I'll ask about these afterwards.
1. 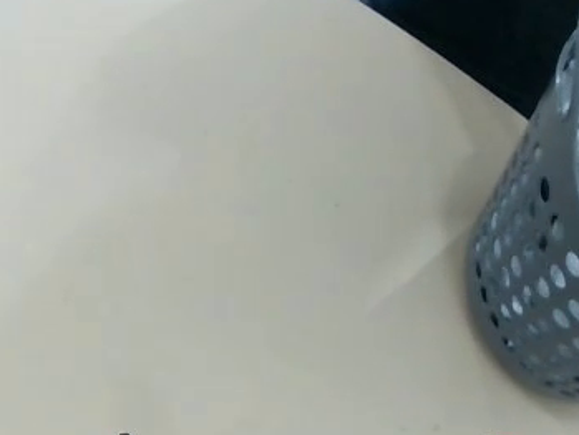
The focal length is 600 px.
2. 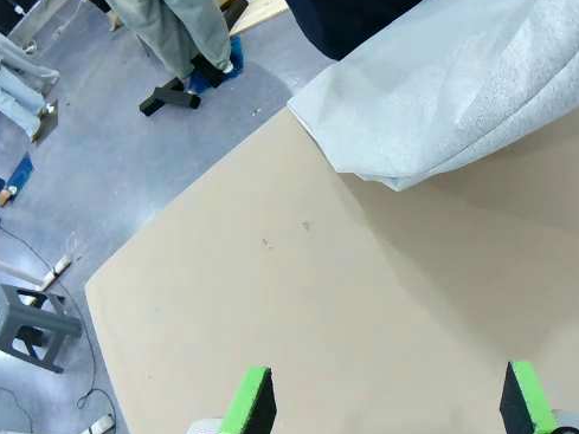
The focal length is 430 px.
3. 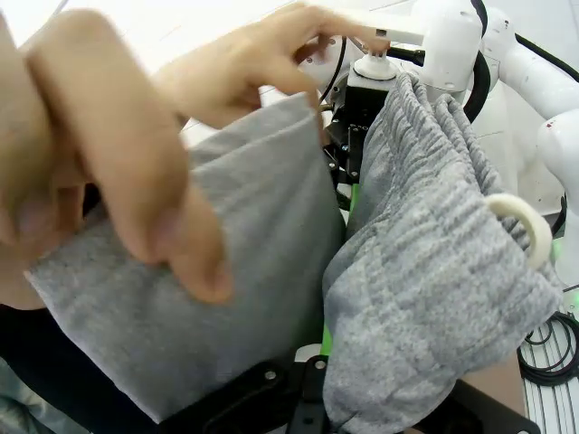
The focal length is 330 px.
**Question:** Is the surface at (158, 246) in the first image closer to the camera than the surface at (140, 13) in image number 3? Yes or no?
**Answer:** yes

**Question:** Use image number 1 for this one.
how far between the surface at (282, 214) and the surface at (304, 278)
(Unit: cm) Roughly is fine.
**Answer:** 5

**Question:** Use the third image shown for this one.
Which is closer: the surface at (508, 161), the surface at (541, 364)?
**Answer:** surface at (541, 364)

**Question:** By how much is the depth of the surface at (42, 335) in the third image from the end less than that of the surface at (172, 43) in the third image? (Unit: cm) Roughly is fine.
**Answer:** 121

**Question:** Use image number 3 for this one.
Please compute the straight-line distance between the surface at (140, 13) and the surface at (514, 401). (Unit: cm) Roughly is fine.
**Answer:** 225

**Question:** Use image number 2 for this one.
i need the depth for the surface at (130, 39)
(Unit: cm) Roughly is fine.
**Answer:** 291

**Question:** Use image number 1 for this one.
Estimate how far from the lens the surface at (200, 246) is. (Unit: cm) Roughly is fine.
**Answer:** 45

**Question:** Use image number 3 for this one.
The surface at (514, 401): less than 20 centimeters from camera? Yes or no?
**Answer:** no

